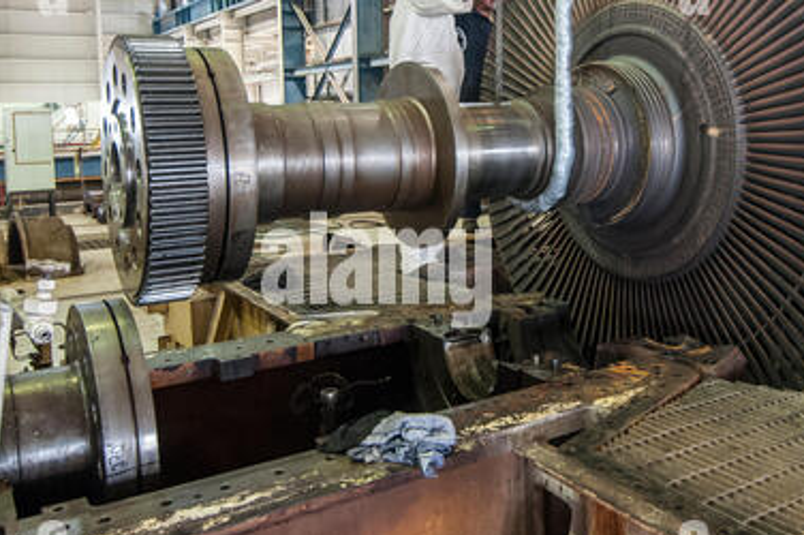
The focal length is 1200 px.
Q1. From this vantage point, how far off is the rag on floor, in m? Return JSON.
A1. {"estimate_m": 3.64}

Q2. From this vantage point, how far off is the spot at <792, 16>, in m? Return JSON.
A2. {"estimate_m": 4.24}

Q3. From this vantage point, how far off is the spot at <589, 484>, in m? Return JSON.
A3. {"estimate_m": 3.46}

